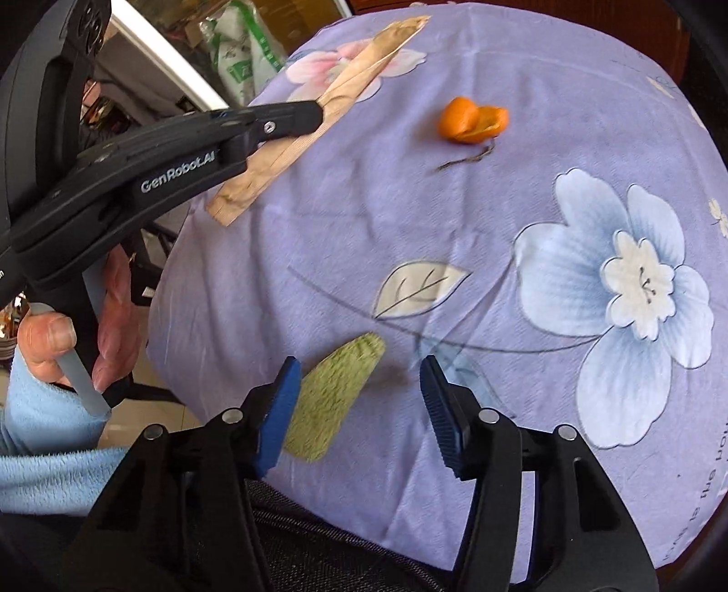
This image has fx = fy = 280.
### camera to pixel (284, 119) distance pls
11.4 cm

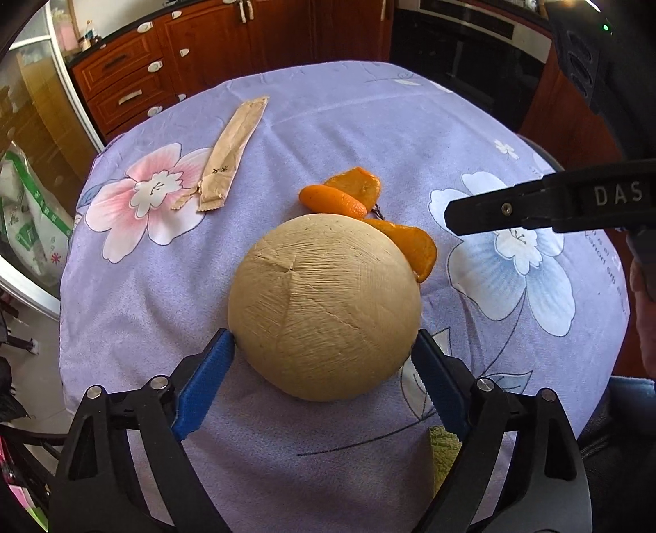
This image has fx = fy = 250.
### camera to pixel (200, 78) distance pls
83.2 cm

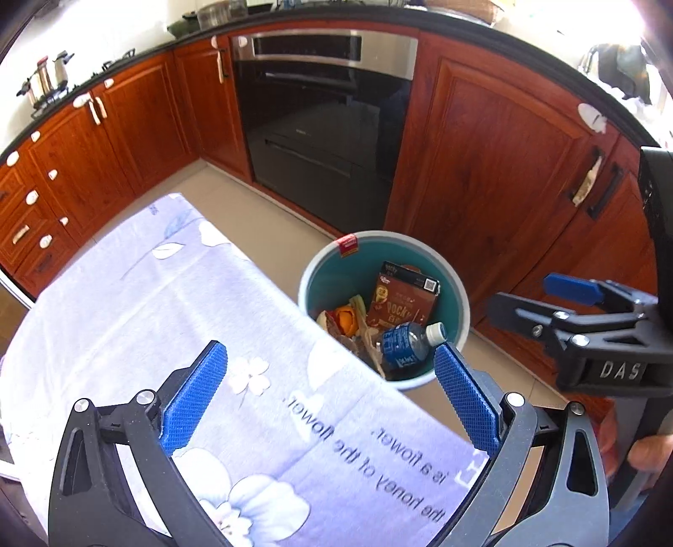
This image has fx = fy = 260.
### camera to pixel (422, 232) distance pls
58.9 cm

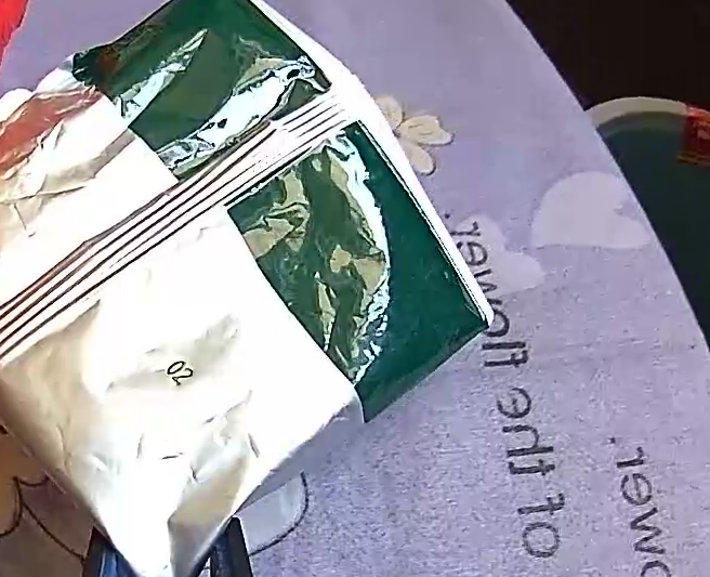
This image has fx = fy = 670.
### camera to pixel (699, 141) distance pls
35.1 cm

